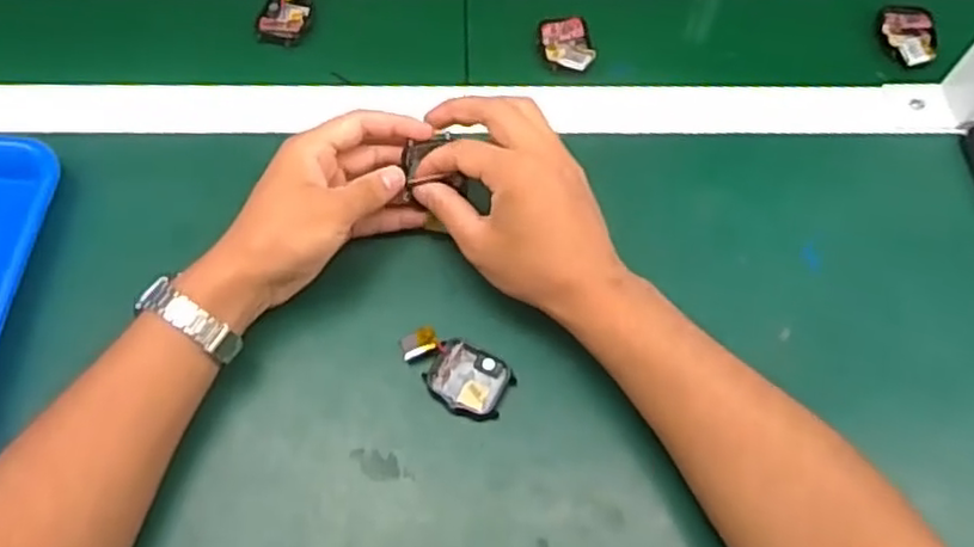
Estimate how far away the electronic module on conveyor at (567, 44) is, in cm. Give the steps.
Endpoints: (540, 47), (594, 47)
Real span ≈ 3.9 cm
Apparent span = 594 − 540 = 54 px
Focal length ≈ 790 px
Depth = focal length × real span ÷ apparent span = 790 × 3.9 ÷ 54 = 57.1 cm
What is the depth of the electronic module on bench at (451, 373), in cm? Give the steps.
Endpoints: (401, 342), (504, 397)
Real span ≈ 6.9 cm
Apparent span = √((504 − 401)² + (397 − 342)²) = 117 px
Depth = focal length × real span ÷ apparent span = 790 × 6.9 ÷ 117 = 46.6 cm
